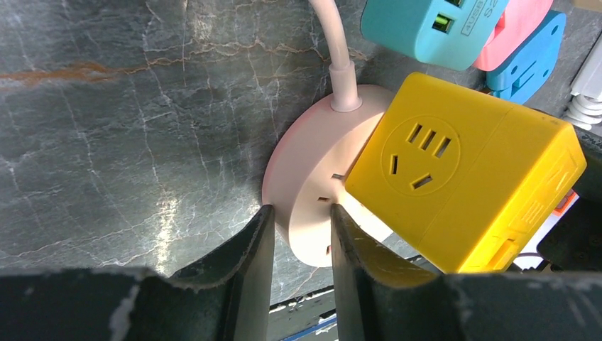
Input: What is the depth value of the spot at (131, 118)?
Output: 10.4 cm
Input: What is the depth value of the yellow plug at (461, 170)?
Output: 10.1 cm
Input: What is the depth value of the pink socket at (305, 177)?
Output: 13.1 cm
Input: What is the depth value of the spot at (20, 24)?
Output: 7.7 cm
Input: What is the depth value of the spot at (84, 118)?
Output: 9.6 cm
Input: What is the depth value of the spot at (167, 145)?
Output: 11.6 cm
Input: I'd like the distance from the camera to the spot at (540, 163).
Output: 8.8 cm
